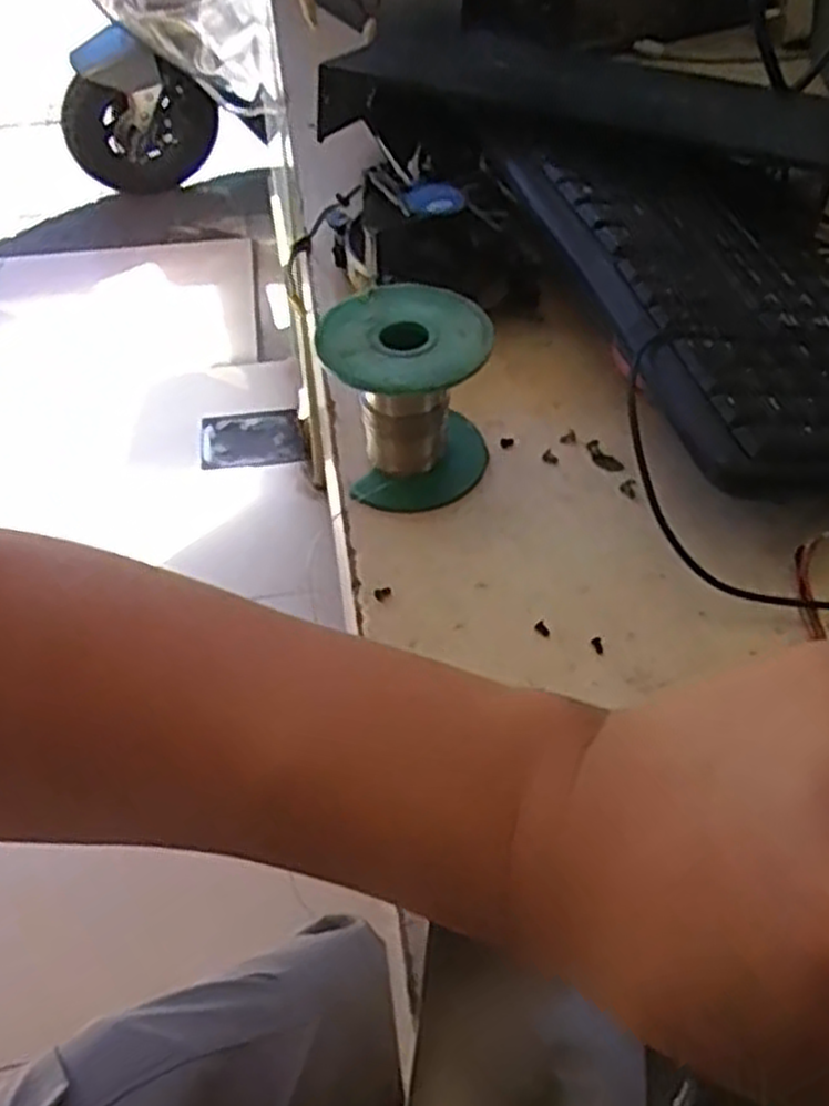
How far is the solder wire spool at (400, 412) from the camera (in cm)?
36.5
